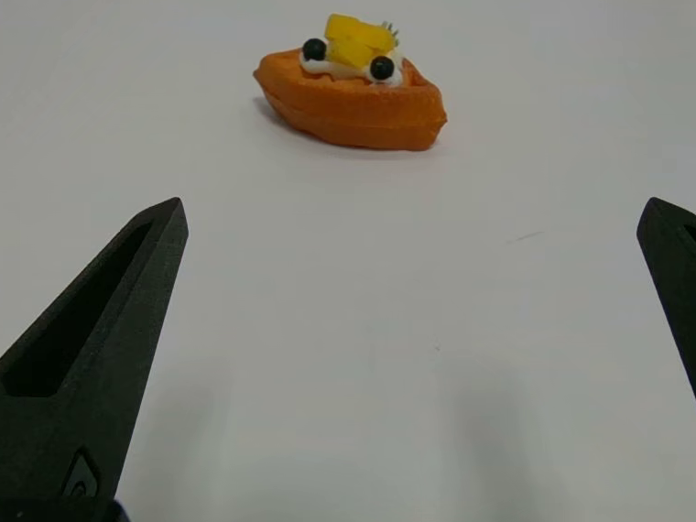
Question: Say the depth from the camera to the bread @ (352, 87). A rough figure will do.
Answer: Its depth is about 291 millimeters.

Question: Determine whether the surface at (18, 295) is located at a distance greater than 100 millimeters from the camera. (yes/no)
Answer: Yes.

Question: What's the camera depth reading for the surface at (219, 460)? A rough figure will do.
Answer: Close to 180 millimeters.

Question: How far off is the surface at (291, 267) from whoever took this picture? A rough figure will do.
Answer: 246 millimeters.

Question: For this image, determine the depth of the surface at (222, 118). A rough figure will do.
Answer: The depth is 346 millimeters.

